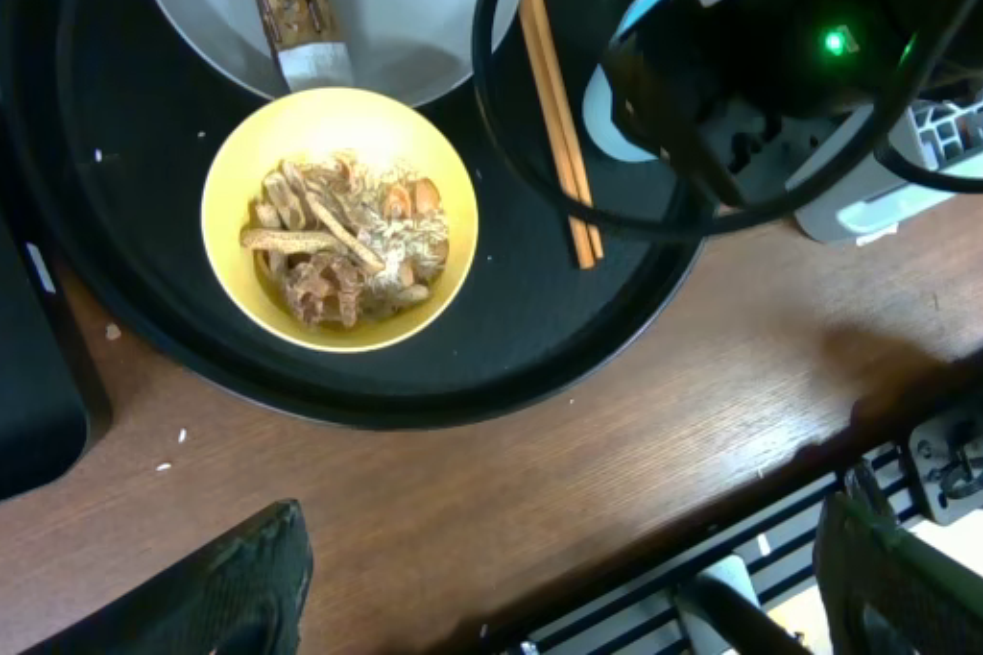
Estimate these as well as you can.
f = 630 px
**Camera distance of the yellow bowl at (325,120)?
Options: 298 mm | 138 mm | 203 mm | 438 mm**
298 mm

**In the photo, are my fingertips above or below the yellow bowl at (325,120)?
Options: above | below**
below

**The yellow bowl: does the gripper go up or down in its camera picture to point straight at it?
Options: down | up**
up

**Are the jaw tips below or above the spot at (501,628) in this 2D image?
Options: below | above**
above

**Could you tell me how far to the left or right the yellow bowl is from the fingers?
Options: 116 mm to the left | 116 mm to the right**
116 mm to the left

